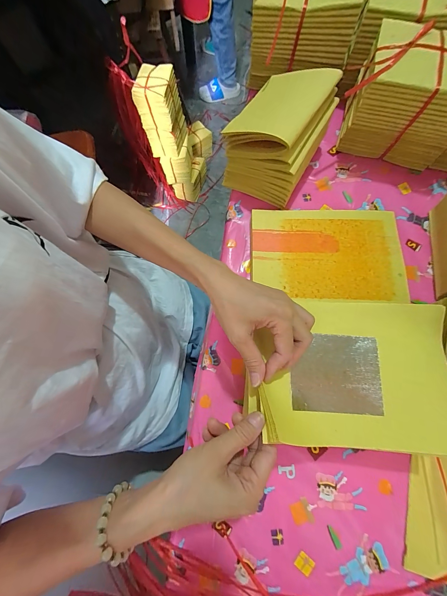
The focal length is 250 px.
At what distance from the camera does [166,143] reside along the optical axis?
100.8 cm

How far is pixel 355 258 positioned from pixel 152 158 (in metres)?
1.053

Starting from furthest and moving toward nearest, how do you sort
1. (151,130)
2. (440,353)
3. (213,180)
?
(213,180) > (151,130) > (440,353)

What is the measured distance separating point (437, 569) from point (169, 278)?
567mm

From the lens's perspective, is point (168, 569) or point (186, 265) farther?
point (168, 569)

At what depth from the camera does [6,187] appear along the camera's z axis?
0.736 ft

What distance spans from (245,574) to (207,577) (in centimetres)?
4.6

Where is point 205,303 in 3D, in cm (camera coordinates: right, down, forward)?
(-4.1, 1.2, 55.9)

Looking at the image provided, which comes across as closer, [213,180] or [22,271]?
[22,271]

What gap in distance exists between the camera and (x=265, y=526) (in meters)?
0.312

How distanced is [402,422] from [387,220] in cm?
29.4

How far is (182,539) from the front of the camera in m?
0.308

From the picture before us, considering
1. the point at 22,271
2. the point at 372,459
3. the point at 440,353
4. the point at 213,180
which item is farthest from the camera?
the point at 213,180

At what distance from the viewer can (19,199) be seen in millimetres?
238

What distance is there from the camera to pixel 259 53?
43.2cm

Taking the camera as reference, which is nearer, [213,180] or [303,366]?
[303,366]

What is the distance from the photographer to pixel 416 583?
291 mm

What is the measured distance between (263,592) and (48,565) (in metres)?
0.244

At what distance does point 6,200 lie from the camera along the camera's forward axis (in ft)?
0.778

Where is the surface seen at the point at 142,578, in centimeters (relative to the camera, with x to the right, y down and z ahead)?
(-10.2, 35.2, 30.9)

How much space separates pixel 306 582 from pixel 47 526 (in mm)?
301

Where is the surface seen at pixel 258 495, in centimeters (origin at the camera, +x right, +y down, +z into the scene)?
(3.0, 16.7, 20.9)

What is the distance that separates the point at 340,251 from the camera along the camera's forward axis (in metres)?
0.383
